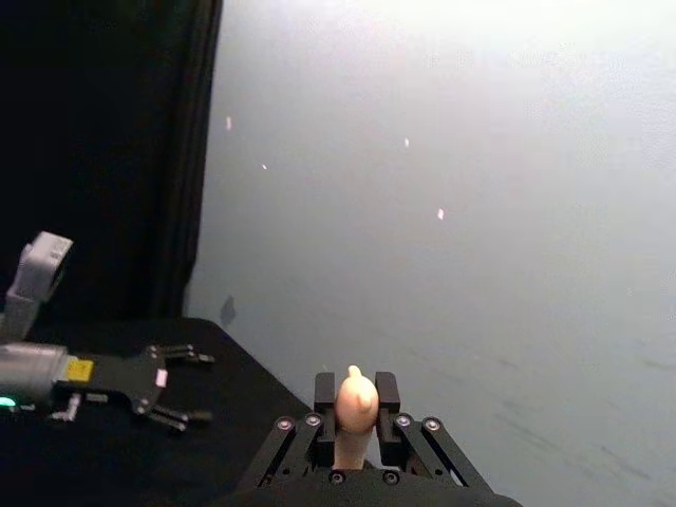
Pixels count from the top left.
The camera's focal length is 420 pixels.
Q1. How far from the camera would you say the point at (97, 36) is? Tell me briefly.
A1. 33.2 inches or so.

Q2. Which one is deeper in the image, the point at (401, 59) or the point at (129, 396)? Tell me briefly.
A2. The point at (401, 59) is further.

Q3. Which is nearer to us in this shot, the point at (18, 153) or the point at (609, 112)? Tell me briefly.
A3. The point at (609, 112) is the nearer one.

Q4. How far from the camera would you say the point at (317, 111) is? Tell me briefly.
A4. I'd estimate 27.7 inches.

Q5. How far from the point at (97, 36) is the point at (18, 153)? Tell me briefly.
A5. Just about 11.2 inches.

